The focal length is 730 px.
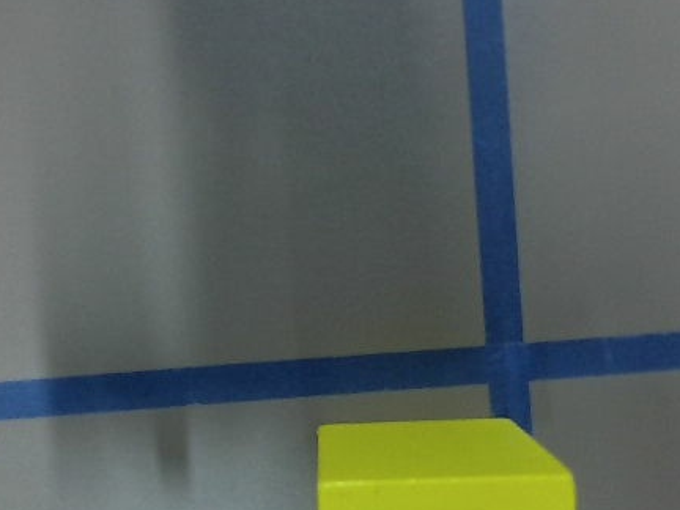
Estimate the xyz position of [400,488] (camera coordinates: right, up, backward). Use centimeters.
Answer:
(1.2, -4.5, -13.8)

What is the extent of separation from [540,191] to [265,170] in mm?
71

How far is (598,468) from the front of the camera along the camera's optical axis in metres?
0.190

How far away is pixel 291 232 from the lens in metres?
0.189

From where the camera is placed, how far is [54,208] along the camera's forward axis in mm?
187

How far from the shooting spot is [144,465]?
0.186 m

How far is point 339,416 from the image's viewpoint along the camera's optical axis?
0.618ft

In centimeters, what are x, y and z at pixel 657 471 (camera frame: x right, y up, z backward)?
(8.3, -5.7, -19.1)

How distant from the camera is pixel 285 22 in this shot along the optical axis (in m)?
0.190

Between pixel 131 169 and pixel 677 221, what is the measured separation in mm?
141

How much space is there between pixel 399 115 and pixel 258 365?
7.4 centimetres

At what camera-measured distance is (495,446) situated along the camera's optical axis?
0.162 m

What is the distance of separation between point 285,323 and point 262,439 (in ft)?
0.102

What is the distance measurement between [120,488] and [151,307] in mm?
48

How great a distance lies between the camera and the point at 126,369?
18.7cm

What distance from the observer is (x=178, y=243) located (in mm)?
188

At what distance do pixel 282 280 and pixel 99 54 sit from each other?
0.075 m

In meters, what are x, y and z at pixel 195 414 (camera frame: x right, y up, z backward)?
(-0.038, -0.042, -0.187)
